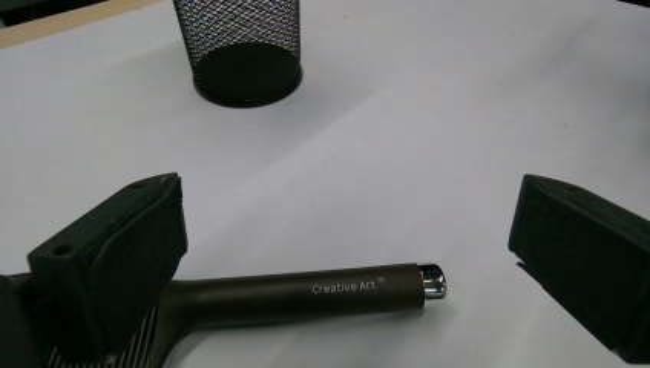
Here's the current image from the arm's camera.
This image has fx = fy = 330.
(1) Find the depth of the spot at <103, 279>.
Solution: 6.1 cm
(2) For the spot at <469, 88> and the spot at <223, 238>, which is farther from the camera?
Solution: the spot at <469, 88>
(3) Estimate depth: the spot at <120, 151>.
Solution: 20.1 cm
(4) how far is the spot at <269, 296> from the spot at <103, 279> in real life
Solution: 7.8 cm
